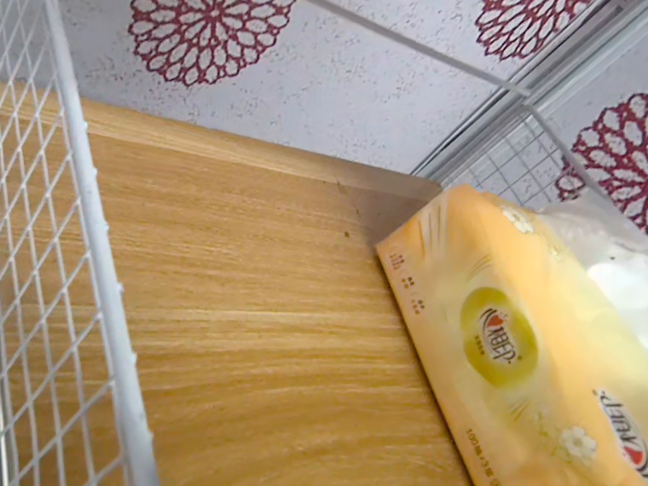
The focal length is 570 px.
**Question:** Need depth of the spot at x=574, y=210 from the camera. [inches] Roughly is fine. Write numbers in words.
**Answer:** twelve inches

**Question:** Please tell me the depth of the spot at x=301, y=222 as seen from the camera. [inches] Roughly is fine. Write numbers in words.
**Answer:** eleven inches

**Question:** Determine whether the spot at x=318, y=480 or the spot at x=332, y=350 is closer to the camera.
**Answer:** the spot at x=318, y=480

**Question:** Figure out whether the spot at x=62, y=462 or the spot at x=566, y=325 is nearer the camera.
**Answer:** the spot at x=62, y=462

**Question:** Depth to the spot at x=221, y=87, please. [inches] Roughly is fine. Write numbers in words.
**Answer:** twenty-four inches

